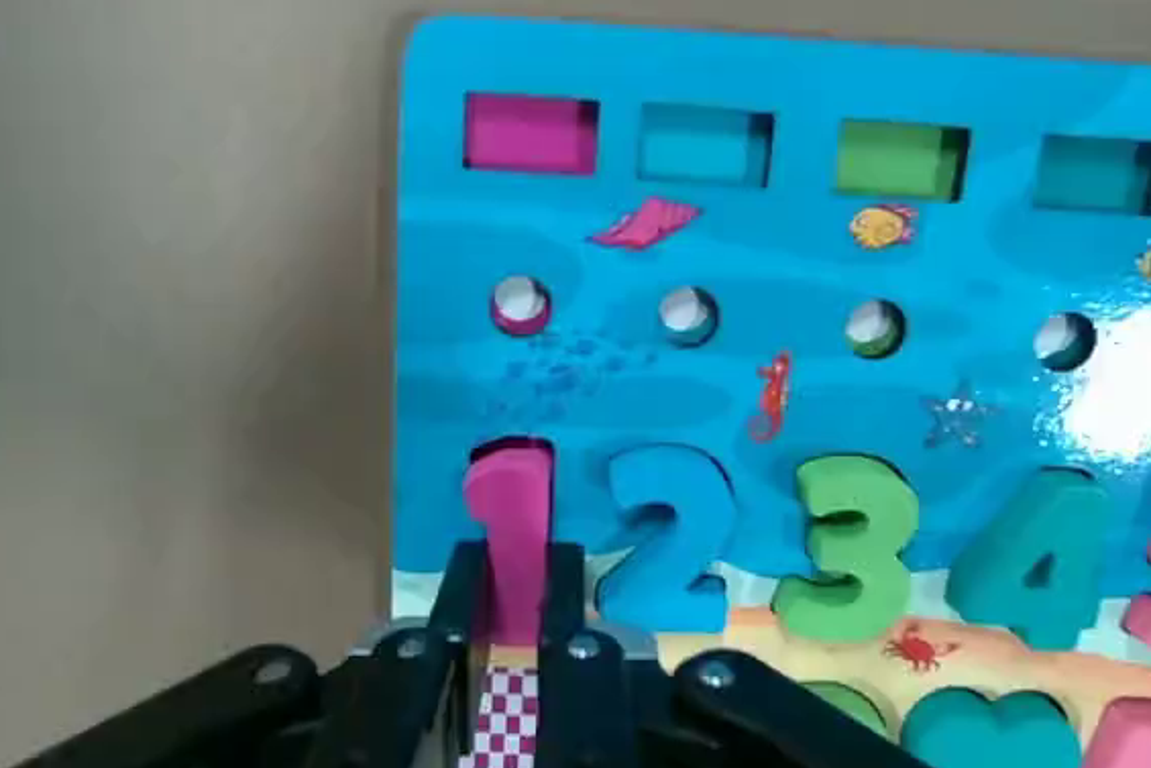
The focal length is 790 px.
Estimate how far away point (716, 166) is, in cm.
14.7
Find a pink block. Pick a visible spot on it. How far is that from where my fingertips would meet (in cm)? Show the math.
Where the fingertips would meet: at (521, 585), depth ≈ 15.6 cm
Pink block: at (508, 481), depth ≈ 14.6 cm
Forward = object depth - fingertip depth = 14.6 - 15.6 = -1.0 cm
Right of the fingertips ≈ -0.2 cm
Down from the fingertips ≈ -2.3 cm
Distance = √(forward² + right² + down²) = √((-1.0)² + (-0.2)² + (-2.3)²) = 2.5 cm
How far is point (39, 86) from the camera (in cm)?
14.7
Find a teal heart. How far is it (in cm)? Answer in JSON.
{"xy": [1011, 750], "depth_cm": 16.7}
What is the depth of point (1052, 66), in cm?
14.4
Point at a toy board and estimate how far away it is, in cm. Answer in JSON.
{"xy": [819, 328], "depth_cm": 15.2}
